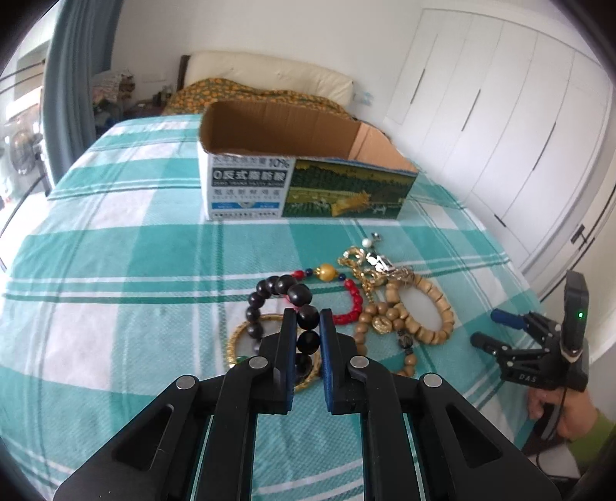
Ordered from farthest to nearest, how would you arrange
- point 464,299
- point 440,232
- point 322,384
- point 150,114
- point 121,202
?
point 150,114, point 440,232, point 464,299, point 121,202, point 322,384

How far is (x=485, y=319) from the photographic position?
0.243 m

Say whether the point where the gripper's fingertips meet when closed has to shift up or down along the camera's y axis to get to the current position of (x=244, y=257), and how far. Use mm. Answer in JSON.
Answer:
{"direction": "up", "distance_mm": 33}

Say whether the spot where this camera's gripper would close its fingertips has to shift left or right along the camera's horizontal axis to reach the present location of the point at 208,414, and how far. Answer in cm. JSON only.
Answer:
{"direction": "left", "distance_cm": 3.1}

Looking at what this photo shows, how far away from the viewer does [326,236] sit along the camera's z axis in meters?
0.275

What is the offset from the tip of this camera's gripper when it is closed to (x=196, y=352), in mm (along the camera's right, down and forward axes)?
(-78, 34, 16)

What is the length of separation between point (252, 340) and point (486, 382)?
0.815 ft

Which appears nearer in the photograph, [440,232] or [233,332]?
[233,332]

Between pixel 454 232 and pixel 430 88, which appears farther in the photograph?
pixel 430 88

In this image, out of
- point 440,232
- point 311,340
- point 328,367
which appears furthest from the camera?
point 440,232

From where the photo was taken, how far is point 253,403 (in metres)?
0.061

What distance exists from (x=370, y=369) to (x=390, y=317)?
0.463 ft

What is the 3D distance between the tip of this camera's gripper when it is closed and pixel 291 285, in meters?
0.021

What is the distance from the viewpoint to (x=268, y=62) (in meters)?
1.603

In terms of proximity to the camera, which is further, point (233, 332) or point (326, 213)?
point (326, 213)

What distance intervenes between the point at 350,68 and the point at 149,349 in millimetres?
2815

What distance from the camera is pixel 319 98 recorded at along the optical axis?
75.50 inches

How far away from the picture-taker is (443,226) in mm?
386

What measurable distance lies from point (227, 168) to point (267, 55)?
2.310 m

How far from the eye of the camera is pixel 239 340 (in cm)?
16.2

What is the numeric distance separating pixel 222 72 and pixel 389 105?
6.471 ft

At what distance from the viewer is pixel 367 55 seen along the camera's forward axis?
1.852 metres

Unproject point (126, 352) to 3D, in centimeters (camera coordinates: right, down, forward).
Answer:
(-13.1, 7.1, 12.6)

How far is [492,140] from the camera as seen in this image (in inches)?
52.72

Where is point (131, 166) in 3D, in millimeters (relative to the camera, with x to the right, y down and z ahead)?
(-277, -140, 282)

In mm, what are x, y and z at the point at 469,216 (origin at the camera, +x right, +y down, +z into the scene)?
(392, -94, 466)

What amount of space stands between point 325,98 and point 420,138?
1.066 m
